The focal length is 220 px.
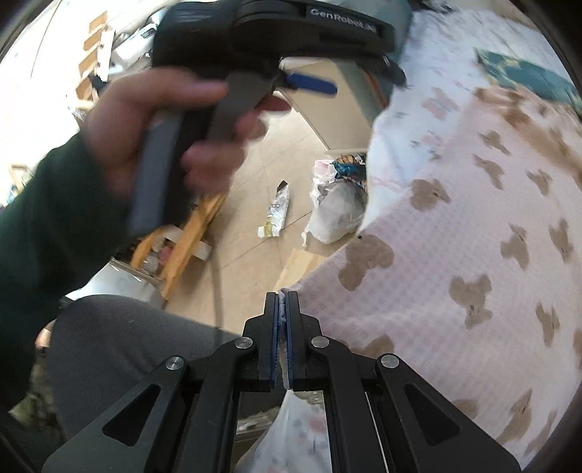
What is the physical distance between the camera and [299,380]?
0.06 metres

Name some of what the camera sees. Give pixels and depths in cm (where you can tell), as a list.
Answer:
- pants [473, 237]
- packet [276, 211]: 107.3 cm

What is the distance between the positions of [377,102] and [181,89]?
0.34 meters

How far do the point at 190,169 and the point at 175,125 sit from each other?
2.8 cm

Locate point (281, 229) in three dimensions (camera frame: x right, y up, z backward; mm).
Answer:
(-5, 58, -1058)

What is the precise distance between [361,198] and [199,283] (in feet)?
3.52

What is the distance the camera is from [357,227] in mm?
777

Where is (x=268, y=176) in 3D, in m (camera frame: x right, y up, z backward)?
(-0.089, 0.411, -1.365)

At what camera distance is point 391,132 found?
0.911 ft

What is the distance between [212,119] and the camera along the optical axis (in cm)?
11.2

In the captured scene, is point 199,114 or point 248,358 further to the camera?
point 199,114

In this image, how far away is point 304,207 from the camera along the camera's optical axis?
1028mm

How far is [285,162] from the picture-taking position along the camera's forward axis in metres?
1.32

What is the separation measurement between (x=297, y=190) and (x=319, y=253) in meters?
0.40

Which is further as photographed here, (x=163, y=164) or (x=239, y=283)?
(x=239, y=283)

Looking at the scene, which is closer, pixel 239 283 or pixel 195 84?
pixel 195 84

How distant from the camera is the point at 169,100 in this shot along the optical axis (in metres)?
0.09

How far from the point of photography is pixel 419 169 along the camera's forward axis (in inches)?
9.40
